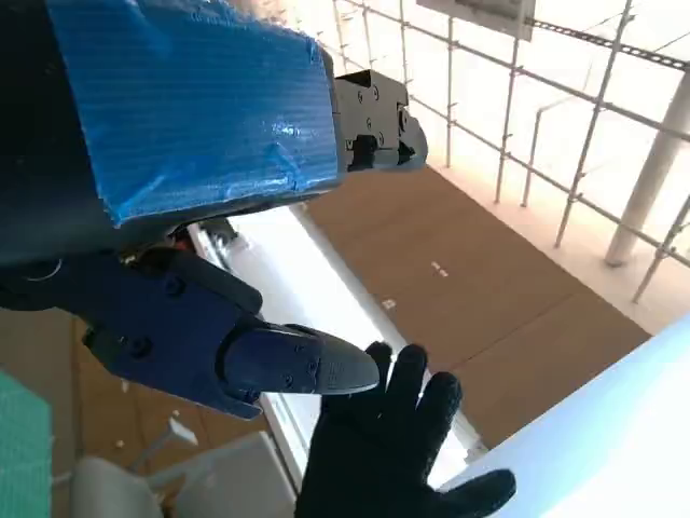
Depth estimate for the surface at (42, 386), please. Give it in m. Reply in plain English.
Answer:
Around 1.69 meters.
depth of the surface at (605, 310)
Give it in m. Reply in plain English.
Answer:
The depth is 1.88 meters.
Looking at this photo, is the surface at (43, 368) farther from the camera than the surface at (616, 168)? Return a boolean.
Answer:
false
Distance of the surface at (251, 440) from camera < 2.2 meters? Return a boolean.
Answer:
true
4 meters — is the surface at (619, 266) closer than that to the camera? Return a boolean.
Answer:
true
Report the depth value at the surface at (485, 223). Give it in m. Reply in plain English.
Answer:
Close to 2.35 meters.
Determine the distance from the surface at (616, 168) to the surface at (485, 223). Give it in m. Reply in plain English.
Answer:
1.00 meters
